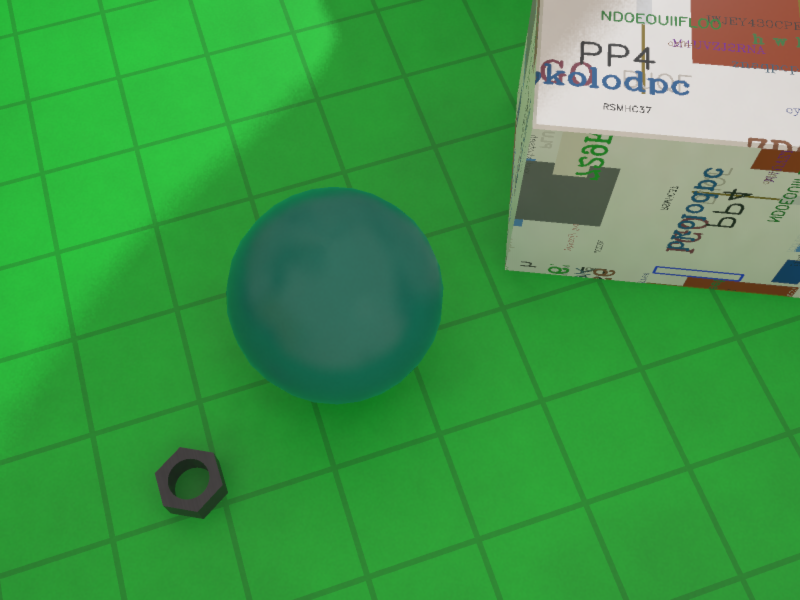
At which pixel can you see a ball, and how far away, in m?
(334, 295), 0.217 m

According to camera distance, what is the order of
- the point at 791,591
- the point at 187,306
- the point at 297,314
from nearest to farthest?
the point at 297,314 → the point at 791,591 → the point at 187,306

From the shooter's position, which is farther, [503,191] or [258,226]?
[503,191]

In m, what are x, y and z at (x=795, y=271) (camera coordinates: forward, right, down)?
(0.261, 0.111, -0.008)

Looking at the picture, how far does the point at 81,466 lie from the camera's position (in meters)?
0.255

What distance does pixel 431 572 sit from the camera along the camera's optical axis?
0.242 meters

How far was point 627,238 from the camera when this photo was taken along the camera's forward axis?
0.256 metres

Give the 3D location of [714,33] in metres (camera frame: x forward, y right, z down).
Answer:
(0.228, 0.077, -0.065)

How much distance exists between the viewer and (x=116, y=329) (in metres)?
0.273

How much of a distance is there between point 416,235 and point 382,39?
0.114 metres

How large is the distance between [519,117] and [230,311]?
0.108 meters

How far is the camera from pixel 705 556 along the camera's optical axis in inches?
9.55

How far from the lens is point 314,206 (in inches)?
8.96

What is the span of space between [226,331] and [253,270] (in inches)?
2.08

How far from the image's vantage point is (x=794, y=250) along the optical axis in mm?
251

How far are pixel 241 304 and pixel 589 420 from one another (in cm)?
10.2

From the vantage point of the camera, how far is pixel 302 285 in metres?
0.218

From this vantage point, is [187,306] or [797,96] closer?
[797,96]
